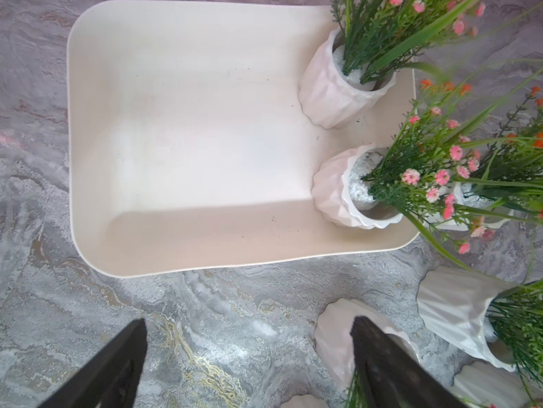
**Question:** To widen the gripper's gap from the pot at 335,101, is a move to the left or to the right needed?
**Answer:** left

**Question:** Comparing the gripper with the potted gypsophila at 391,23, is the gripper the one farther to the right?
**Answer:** No

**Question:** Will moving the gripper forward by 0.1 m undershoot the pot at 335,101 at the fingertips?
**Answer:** Yes

